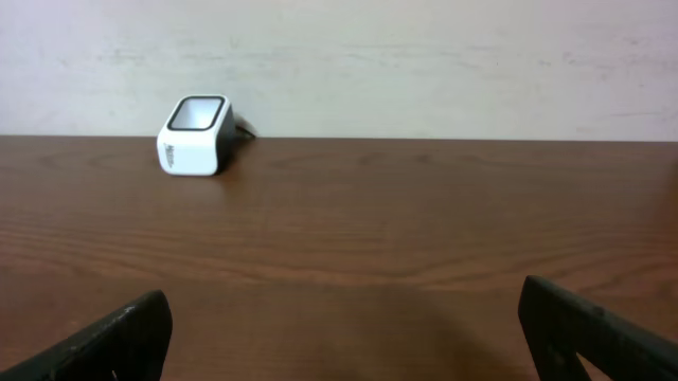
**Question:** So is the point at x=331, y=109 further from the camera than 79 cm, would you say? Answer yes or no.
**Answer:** No

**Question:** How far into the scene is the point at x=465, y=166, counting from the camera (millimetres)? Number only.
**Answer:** 500

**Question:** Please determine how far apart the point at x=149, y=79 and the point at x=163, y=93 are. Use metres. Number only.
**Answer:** 0.029

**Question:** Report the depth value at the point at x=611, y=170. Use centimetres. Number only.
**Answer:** 47.6

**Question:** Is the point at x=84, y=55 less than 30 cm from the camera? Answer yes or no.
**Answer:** No

